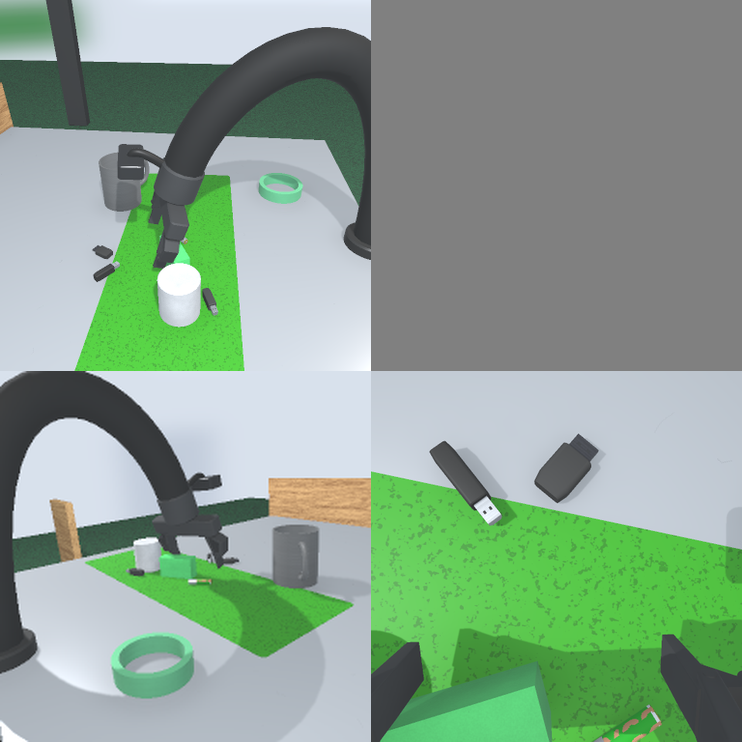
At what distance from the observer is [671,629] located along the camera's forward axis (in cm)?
16.8

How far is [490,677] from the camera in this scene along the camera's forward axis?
15.8 cm

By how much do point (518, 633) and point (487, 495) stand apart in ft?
0.234

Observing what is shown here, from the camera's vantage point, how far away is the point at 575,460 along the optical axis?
0.165 m

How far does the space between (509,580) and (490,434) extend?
0.261 feet

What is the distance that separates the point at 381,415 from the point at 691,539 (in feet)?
0.589

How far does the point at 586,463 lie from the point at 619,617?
0.082 m

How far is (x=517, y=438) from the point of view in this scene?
0.176 m

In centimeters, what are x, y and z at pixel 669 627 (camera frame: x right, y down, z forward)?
(6.0, 3.8, 16.8)

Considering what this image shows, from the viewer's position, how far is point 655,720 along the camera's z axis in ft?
0.503

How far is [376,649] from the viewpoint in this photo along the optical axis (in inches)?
6.41

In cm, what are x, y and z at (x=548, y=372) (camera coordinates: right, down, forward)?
(-0.4, -10.3, 18.0)

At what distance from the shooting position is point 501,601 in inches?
6.57

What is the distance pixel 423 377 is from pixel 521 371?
0.175 ft

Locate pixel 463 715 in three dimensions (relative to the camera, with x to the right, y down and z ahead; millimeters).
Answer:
(-35, 59, 121)

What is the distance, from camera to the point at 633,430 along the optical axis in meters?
0.178

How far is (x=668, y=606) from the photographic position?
6.66 inches
